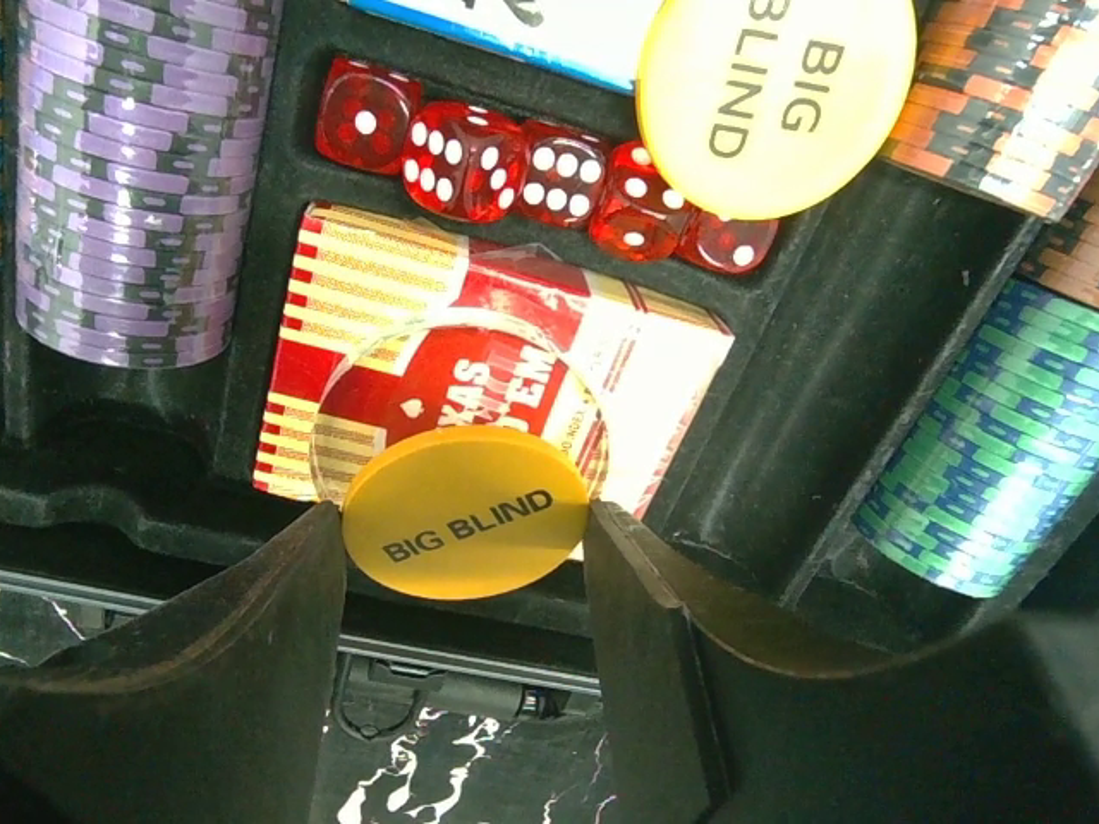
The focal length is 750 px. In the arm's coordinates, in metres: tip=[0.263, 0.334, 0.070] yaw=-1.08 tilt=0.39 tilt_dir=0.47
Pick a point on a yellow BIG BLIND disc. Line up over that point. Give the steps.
Yellow BIG BLIND disc: at (467, 498)
Going straight down, the gripper lands at: (437, 507)
Gap right in the picture ≈ 0.006 m
Gap up in the picture ≈ 0.007 m
Picture right, in the arm's axes = (cos(yaw), sin(yaw)) = (cos(-1.08), sin(-1.08)) = (0.471, -0.882)
Picture up, in the arm's axes = (-sin(yaw), cos(yaw)) = (0.882, 0.471)
Move = gap right * picture right + gap up * picture up = 0.006 * (0.471, -0.882) + 0.007 * (0.882, 0.471) = (0.009, -0.002) m
Goal = tip + move = (0.263, 0.334) + (0.009, -0.002) = (0.272, 0.332) m
Length of the move = sqrt(0.009^2 + (-0.002)^2) = 0.009 m
Lined up already (within 0.02 m)? 0.009 < 0.02, so yes
